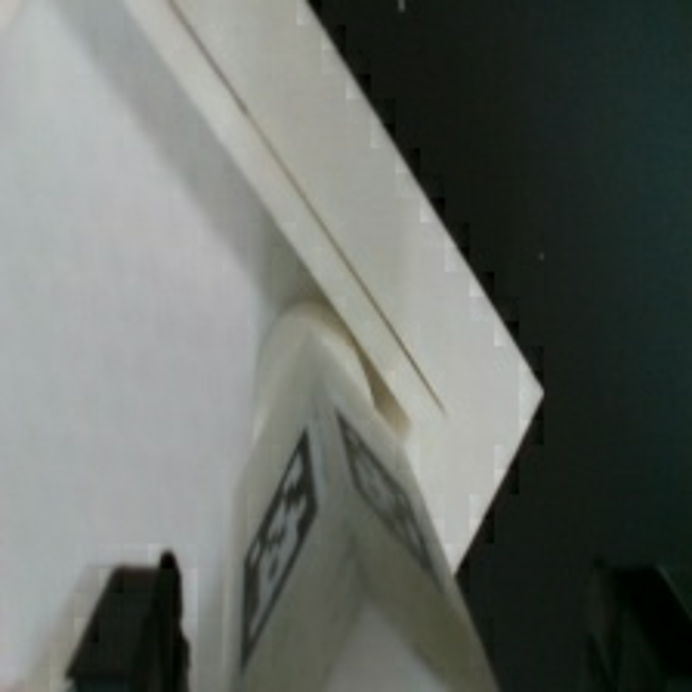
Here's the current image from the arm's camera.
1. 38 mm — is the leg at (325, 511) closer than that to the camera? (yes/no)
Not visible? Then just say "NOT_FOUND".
no
